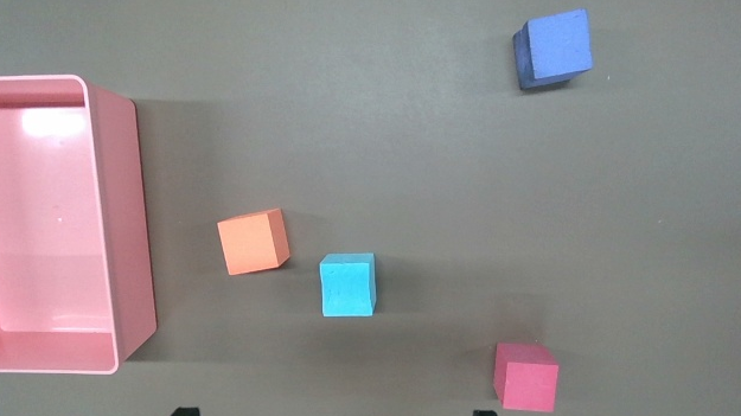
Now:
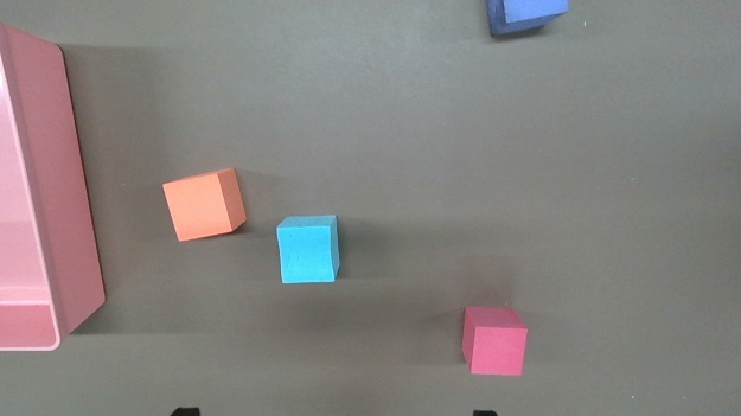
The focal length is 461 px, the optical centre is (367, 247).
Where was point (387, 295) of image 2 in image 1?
[421, 330]
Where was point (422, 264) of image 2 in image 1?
[455, 301]
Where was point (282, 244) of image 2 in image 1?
[324, 279]
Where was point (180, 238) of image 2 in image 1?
[230, 273]
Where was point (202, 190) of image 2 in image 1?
[252, 228]
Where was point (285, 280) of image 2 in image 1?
[325, 313]
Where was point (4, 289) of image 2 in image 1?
[68, 317]
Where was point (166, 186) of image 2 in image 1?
[220, 224]
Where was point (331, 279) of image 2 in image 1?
[368, 313]
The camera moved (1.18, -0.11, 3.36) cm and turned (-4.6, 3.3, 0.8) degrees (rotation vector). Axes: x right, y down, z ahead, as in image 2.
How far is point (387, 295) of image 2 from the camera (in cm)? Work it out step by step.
In image 1: (421, 330)
Lens distortion: small
Corrected for the turn = (421, 330) rotated by (4.6, -3.3, -0.8) degrees = (395, 291)
Parallax in x = 395 − 387 = 8 px, too small to triangulate
Depth ≈ 56.5 cm
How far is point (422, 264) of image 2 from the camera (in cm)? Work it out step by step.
In image 1: (455, 301)
Lens distortion: small
Corrected for the turn = (455, 301) rotated by (4.6, -3.3, -0.8) degrees = (428, 262)
Parallax in x = 428 − 422 = 6 px, too small to triangulate
Depth ≈ 55.3 cm
